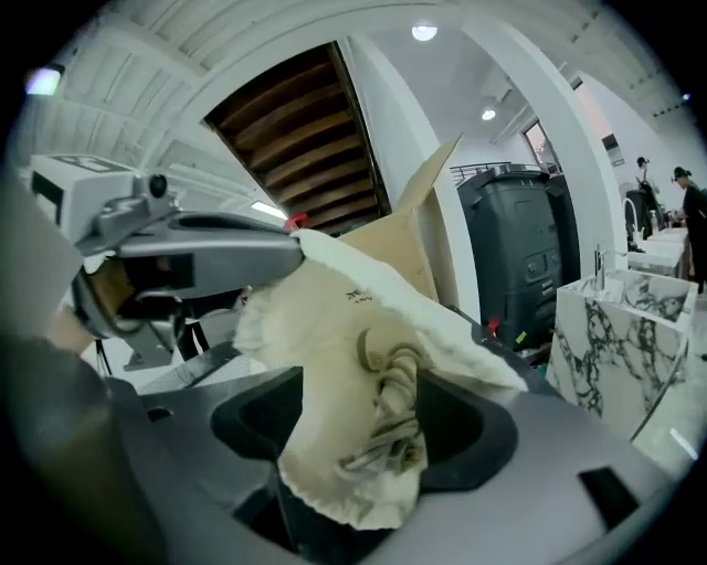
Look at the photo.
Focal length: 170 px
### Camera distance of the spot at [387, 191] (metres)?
2.155m, roughly.

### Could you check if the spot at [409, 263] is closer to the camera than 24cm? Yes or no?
No.

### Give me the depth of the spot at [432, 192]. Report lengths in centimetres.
Estimated at 61.5cm.

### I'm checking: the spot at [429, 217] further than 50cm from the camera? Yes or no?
Yes.

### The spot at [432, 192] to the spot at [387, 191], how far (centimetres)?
Around 182.2cm, point to point.

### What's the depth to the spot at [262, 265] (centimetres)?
The spot at [262, 265] sits about 8.6cm away.

